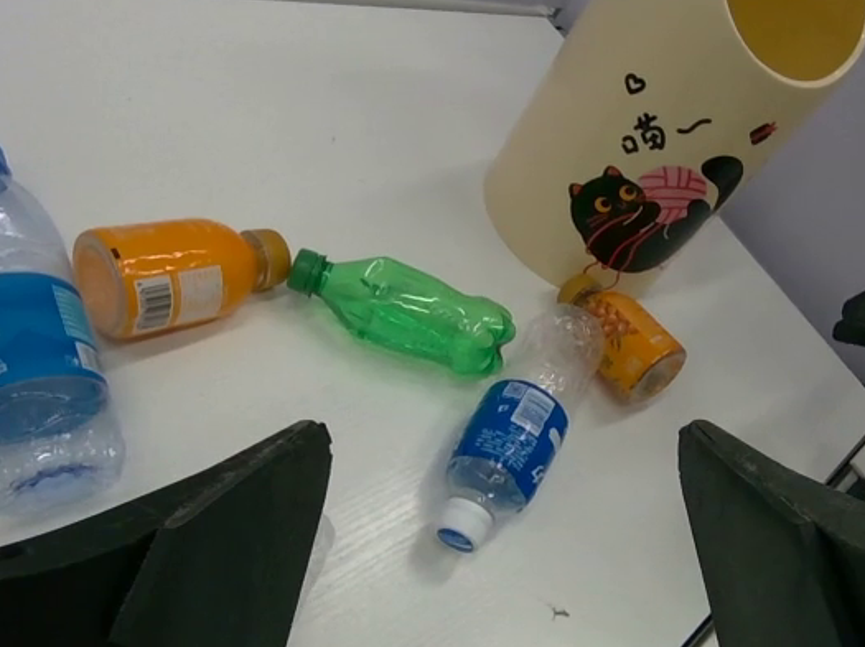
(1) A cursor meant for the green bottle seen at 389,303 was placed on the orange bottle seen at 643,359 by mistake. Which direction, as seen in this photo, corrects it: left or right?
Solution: Left
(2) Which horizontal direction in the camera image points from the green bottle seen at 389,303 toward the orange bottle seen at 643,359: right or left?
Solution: Right
